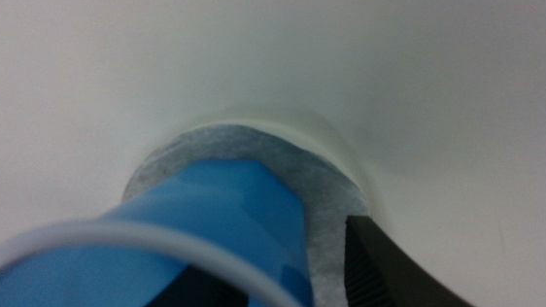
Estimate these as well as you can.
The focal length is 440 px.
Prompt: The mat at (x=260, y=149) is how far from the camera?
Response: 135 mm

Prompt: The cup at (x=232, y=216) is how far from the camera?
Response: 125 mm

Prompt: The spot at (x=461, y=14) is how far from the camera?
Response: 115 mm

